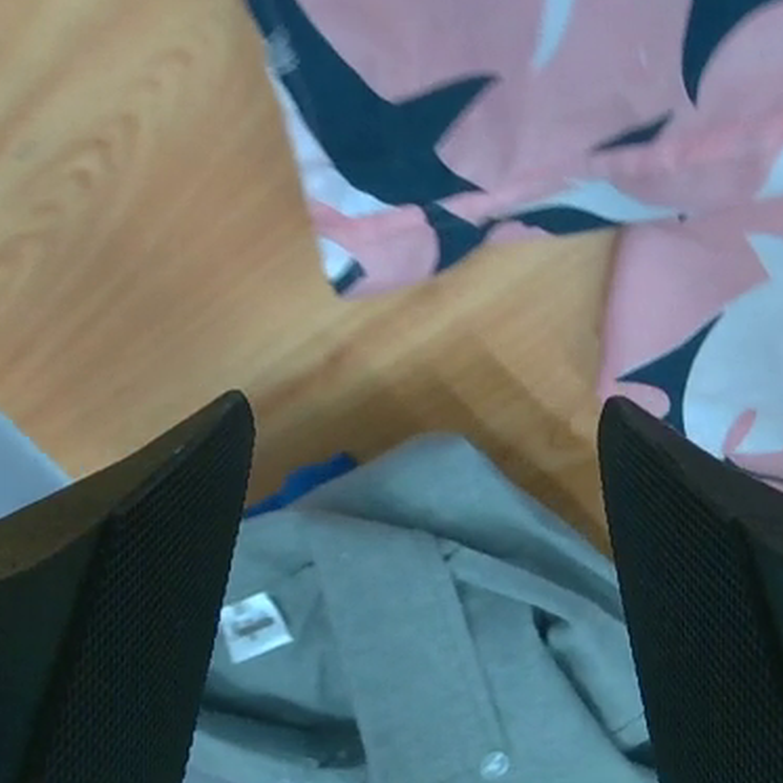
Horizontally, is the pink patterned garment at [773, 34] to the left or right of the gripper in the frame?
right
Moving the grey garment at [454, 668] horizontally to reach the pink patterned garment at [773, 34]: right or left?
right
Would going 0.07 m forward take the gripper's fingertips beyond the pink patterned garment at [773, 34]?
no
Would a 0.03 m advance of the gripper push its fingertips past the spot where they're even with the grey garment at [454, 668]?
yes
